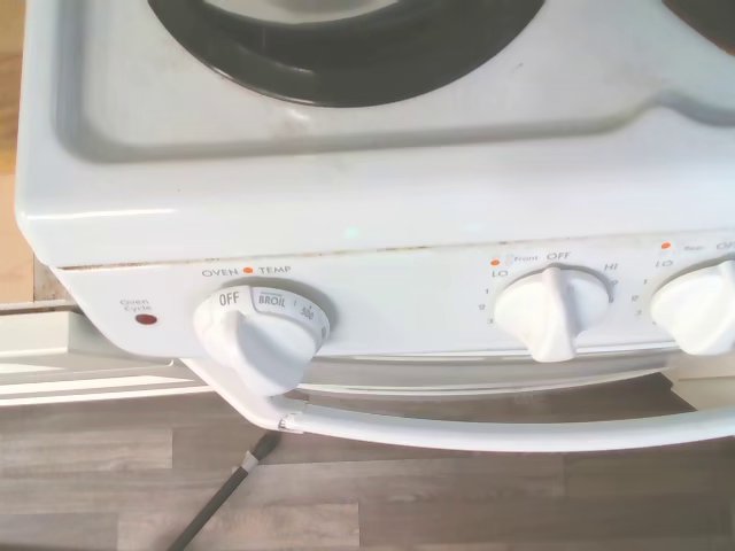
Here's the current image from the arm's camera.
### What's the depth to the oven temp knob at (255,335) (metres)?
~0.295 m

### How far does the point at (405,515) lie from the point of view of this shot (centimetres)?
~114.3 cm

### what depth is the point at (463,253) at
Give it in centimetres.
~29.0 cm

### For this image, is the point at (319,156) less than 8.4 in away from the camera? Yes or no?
No

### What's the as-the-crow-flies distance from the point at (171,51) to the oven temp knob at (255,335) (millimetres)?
~123 mm

